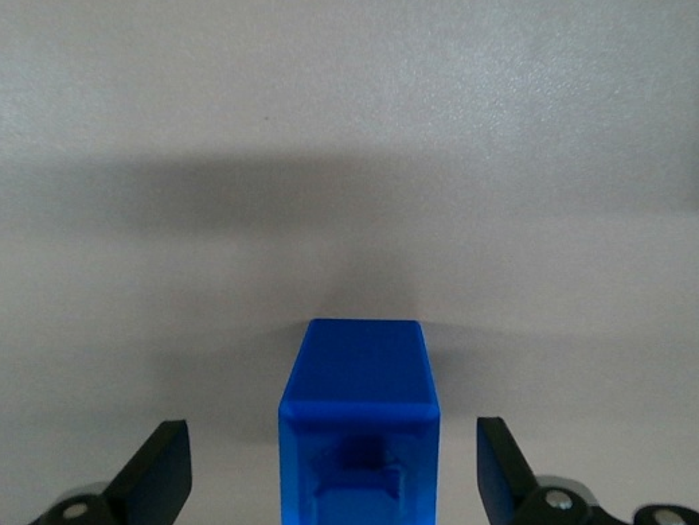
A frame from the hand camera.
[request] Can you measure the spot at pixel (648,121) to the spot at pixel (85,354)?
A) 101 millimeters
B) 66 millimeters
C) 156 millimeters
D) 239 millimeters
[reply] D) 239 millimeters
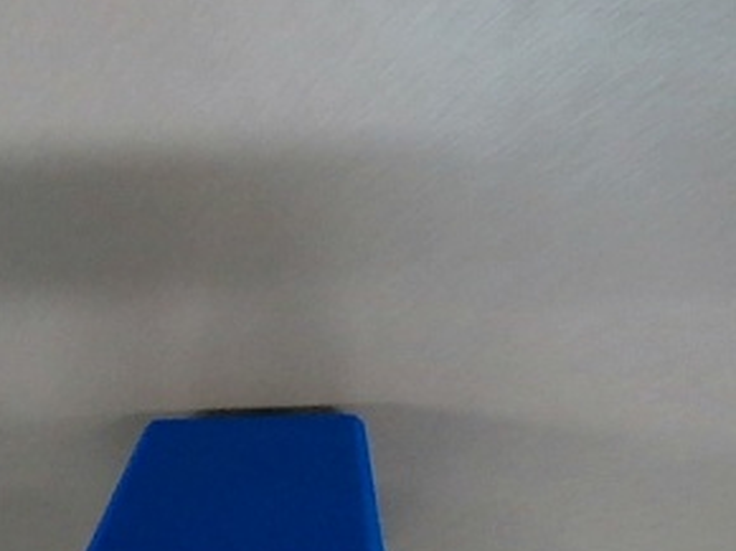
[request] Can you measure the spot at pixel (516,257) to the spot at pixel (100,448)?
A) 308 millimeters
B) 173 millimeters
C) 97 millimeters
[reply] C) 97 millimeters
